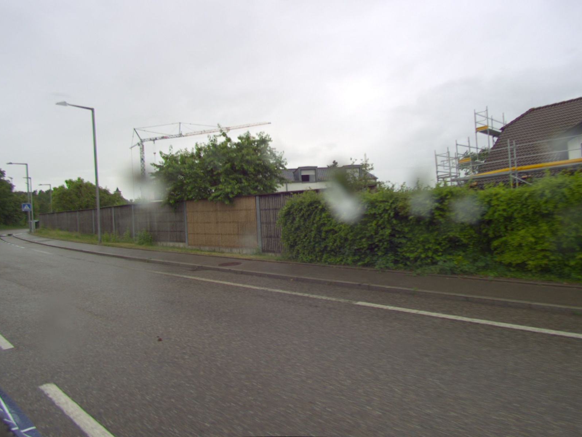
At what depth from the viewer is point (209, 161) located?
17360 millimetres

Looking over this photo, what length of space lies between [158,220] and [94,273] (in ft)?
28.6

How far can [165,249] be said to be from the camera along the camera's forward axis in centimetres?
1835

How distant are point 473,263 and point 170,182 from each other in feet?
48.3

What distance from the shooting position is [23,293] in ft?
26.4

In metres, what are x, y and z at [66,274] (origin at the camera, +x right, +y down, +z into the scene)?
(-7.13, 1.71, 11.43)

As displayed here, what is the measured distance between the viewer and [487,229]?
8.93 metres

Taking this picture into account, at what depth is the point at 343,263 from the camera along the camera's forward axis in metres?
10.7

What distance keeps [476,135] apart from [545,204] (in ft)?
51.0

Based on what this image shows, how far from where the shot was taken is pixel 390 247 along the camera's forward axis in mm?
9874

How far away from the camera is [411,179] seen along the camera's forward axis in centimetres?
960

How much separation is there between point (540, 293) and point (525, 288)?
0.31 metres

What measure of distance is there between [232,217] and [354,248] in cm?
749

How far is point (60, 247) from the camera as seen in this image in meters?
23.0

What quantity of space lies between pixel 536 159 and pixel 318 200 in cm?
1283

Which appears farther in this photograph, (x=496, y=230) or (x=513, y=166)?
(x=513, y=166)

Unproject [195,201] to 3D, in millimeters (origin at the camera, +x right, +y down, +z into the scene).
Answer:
(-4775, -843, 18054)

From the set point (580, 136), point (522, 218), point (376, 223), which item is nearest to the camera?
point (522, 218)

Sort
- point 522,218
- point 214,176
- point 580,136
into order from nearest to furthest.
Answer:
point 522,218, point 580,136, point 214,176

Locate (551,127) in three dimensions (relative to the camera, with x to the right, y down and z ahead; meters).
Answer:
(13.77, -4.66, 19.35)

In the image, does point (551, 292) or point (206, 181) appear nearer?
point (551, 292)

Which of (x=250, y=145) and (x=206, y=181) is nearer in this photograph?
(x=206, y=181)

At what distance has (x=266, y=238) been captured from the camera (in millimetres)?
15347
